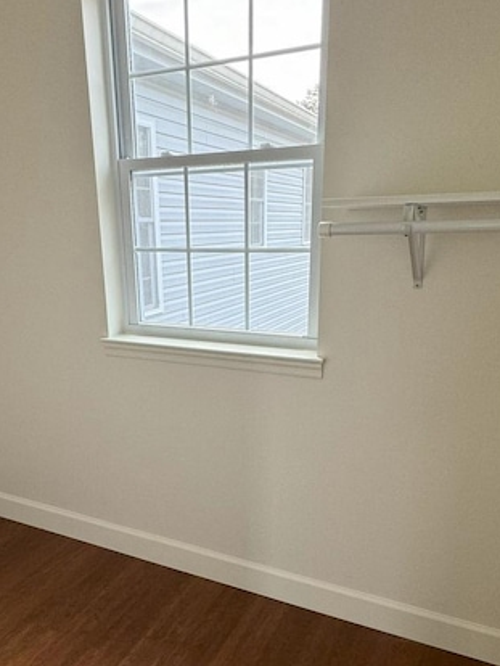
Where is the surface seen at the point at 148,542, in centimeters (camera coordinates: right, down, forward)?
(-46, 96, 222)

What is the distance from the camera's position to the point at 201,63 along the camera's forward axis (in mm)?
1974

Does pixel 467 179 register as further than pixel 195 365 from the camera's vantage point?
No

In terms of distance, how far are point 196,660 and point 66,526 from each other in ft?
3.40

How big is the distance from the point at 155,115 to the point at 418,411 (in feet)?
4.74

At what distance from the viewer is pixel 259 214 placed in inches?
77.6

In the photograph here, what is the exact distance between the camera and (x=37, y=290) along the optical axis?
2.23 metres

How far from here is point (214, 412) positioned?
201 cm

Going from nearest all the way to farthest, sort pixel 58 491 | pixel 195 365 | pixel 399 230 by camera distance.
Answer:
pixel 399 230 → pixel 195 365 → pixel 58 491

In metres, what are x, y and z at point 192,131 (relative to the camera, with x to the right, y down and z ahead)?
(-0.23, -0.71, 2.04)

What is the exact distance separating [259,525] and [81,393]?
960 mm

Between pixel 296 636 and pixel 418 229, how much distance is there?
1.45 meters

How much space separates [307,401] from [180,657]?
39.5 inches

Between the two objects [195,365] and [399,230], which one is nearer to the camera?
[399,230]

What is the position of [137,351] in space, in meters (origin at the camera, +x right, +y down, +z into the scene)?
(-0.46, 0.09, 2.09)

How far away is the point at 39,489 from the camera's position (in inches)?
97.0

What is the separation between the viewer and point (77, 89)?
6.58 ft

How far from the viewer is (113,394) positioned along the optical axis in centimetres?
219

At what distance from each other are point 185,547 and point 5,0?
222cm

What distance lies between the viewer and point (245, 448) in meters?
1.98

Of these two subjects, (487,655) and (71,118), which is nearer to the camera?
(487,655)

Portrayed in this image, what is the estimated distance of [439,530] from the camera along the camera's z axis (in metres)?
1.74

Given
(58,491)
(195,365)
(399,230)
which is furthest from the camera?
(58,491)
